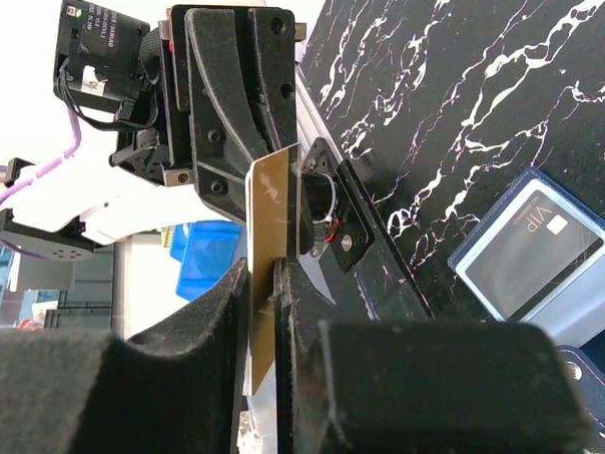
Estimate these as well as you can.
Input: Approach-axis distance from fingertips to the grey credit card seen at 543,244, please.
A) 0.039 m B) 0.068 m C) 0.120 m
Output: B)
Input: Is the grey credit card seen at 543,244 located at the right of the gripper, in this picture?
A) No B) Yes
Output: B)
